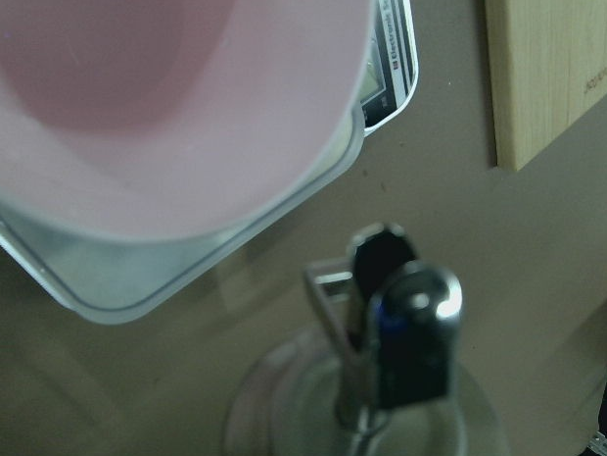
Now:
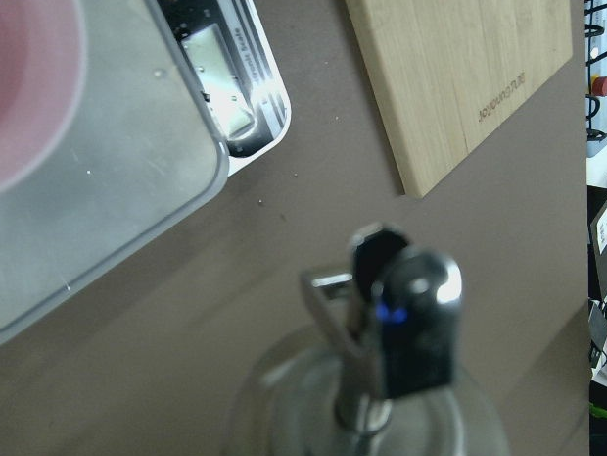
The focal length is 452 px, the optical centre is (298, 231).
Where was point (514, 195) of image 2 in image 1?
[592, 170]
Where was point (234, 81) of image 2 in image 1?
[372, 44]
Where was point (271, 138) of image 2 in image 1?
[395, 107]
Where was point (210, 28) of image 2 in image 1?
out of view
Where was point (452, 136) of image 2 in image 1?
[557, 108]
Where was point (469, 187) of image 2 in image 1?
[554, 161]
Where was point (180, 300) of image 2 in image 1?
[280, 268]
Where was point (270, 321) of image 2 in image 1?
hidden
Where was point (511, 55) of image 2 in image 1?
out of view
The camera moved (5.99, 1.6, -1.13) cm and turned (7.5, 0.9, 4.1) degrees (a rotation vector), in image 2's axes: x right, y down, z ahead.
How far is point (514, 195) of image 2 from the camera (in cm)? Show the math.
Same point in image 1: (592, 170)
Lens distortion: small
With the camera's turn undone = (592, 170) rotated by (-7.5, -0.9, -4.1) degrees = (576, 210)
Disparity in x = 576 - 514 = 62 px
Pixels from centre = 576 - 298 = 278 px
Depth = (focal length * move right - pixels from centre * move ahead) / disparity = (452 * 5.99 - 278 * (-1.13)) / 62 = (2707.48 - (-314.14)) / 62 = 3021.62 / 62 = 48.7 cm
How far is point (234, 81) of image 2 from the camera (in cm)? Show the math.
Same point in image 1: (372, 44)
Lens distortion: small
With the camera's turn undone = (372, 44) rotated by (-7.5, -0.9, -4.1) degrees = (351, 106)
Disparity in x = 351 - 234 = 117 px
Pixels from centre = 351 - 298 = 53 px
Depth = (focal length * move right - pixels from centre * move ahead) / disparity = (452 * 5.99 - 53 * (-1.13)) / 117 = (2707.48 - (-59.89)) / 117 = 2767.37 / 117 = 23.7 cm
